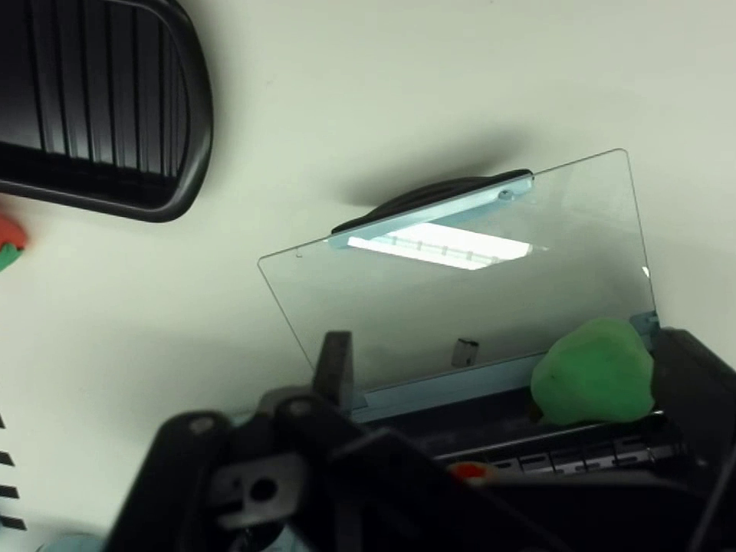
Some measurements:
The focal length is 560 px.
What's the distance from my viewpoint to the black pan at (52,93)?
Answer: around 40.3 cm
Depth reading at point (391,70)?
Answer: around 36.0 cm
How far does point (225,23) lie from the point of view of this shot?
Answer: around 36.4 cm
